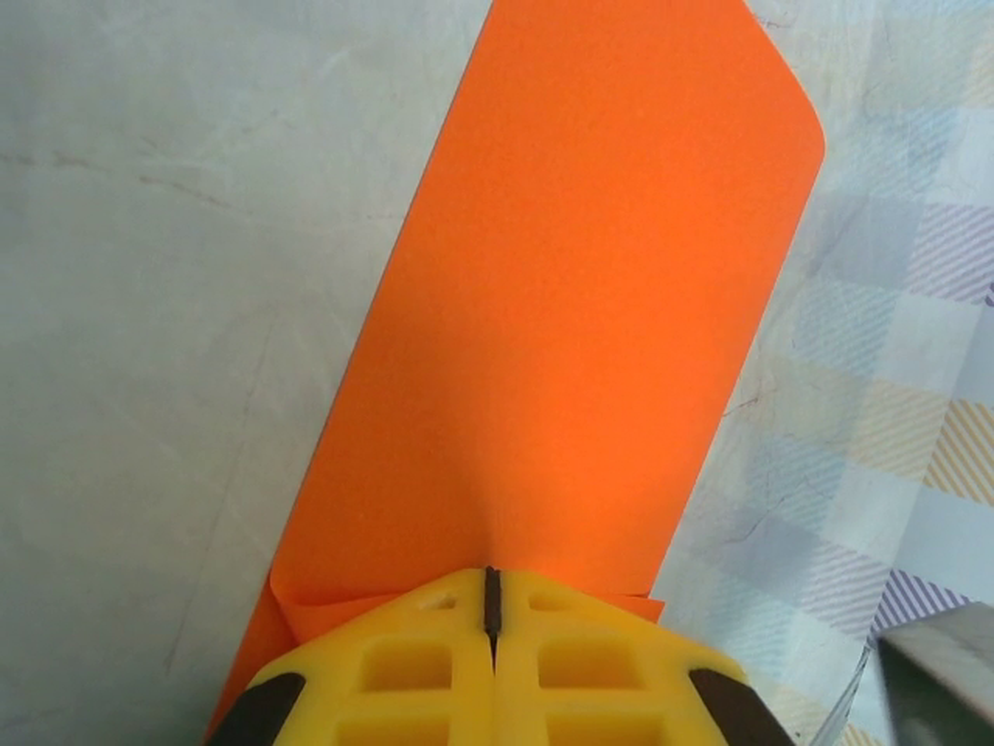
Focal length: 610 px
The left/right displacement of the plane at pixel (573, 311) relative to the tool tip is 12 mm to the right.
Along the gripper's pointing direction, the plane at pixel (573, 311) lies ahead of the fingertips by 17 mm.
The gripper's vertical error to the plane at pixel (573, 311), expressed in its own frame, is 41 mm up.
